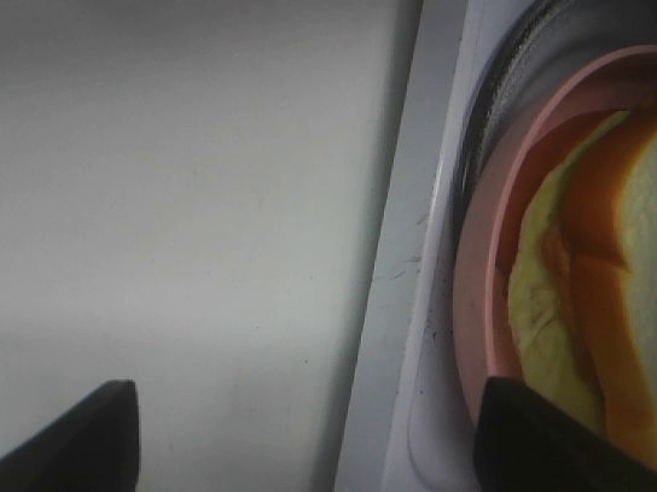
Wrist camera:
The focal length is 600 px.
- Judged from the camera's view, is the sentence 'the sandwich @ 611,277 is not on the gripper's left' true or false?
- true
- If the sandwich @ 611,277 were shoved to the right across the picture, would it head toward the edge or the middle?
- the edge
